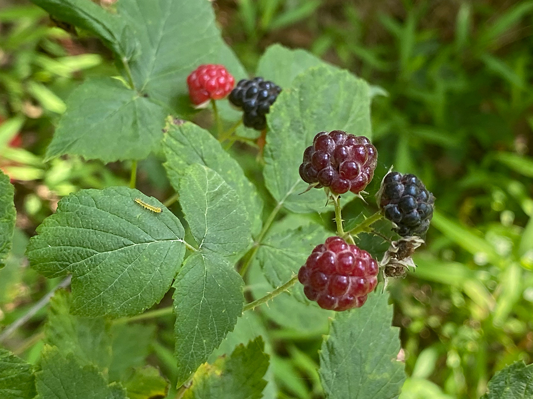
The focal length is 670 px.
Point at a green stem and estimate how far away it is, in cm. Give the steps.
Pixel: (260, 238)
Edges: (241, 275), (280, 202)
Span in pixels = sqrt((280 - 241)^2 + (275 - 202)^2) = 83 px
Physical span ≈ 1.7 cm
Depth = focal length * physical span / span in pixels = 670 * 1.7 / 83 = 13.7 cm
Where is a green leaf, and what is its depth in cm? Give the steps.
Pixel: (110, 250)
Edges: (31, 238), (182, 260)
Span in pixels = sqrt((182 - 31)^2 + (260 - 238)^2) = 153 px
Physical span ≈ 2.5 cm
Depth = focal length * physical span / span in pixels = 670 * 2.5 / 153 = 10.9 cm
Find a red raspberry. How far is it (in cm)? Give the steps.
Pixel: (338, 275)
Edges: (298, 275), (377, 275)
Span in pixels = 377 - 298 = 79 px
Physical span ≈ 1.3 cm
Depth = focal length * physical span / span in pixels = 670 * 1.3 / 79 = 11.0 cm
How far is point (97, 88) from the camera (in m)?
0.142
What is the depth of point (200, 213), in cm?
11.5
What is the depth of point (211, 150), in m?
0.130
